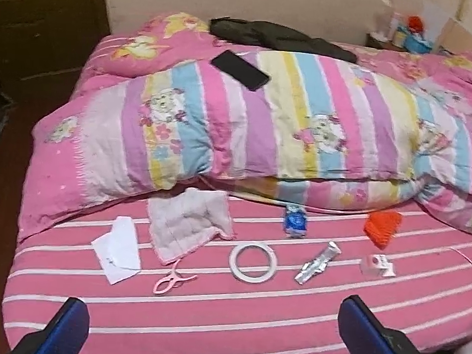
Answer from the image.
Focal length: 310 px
(1) Looking at the white tape roll near (263, 247), how wide is it, in inches? Number only.
Solution: 4.2
(2) Camera distance of the white tape roll near (263, 247), in inches? Number only.
Solution: 27.4
